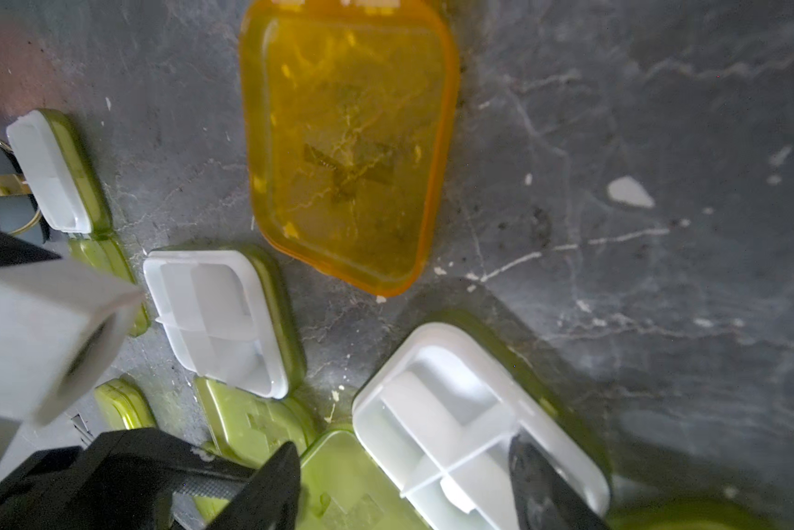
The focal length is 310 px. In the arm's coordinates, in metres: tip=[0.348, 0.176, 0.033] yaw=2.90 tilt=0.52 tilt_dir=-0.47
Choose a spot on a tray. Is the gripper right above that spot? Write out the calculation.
Tray: at (455, 424)
Where the gripper would land: (425, 436)
Offset right in the image ≈ 0.007 m
Offset up in the image ≈ 0.002 m
Image right, in the arm's axes = (cos(yaw), sin(yaw)) = (cos(2.90), sin(2.90)) = (-0.971, 0.239)
Image up, in the arm's axes = (-sin(yaw), cos(yaw)) = (-0.239, -0.971)
Move = offset right × image right + offset up × image up = 0.007 × (-0.971, 0.239) + 0.002 × (-0.239, -0.971) = (-0.007, 0.000) m
Target = tip + move = (0.348, 0.176) + (-0.007, 0.000) = (0.341, 0.176) m
Distance to move = √((-0.007)² + 0.000²) = 0.007 m
Lined up (within 0.02 m)? 0.007 < 0.02, so yes
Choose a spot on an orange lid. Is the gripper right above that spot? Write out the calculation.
Orange lid: at (348, 159)
Where the gripper would land: (425, 436)
Offset right in the image ≈ -0.036 m
Offset up in the image ≈ 0.079 m
Image right, in the arm's axes = (cos(yaw), sin(yaw)) = (cos(2.90), sin(2.90)) = (-0.971, 0.239)
Image up, in the arm's axes = (-sin(yaw), cos(yaw)) = (-0.239, -0.971)
Move = offset right × image right + offset up × image up = -0.036 × (-0.971, 0.239) + 0.079 × (-0.239, -0.971) = (0.016, -0.085) m
Target = tip + move = (0.348, 0.176) + (0.016, -0.085) = (0.364, 0.091) m
Distance to move = √(0.016² + (-0.085)²) = 0.086 m
Lined up (within 0.02 m)? 0.086 ≥ 0.02, so no
